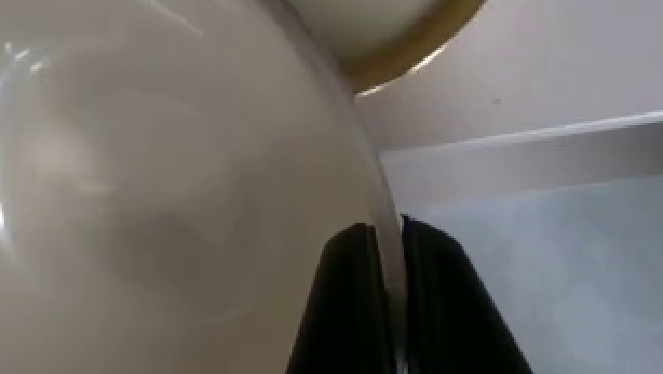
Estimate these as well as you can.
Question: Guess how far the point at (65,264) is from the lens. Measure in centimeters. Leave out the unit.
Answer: 18.1

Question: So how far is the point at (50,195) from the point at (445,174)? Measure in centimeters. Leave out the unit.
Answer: 36.7

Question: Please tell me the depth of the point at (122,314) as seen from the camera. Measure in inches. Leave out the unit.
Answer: 7.1

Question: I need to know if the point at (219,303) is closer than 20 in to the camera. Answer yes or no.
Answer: Yes.

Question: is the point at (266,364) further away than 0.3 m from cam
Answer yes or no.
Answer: No.

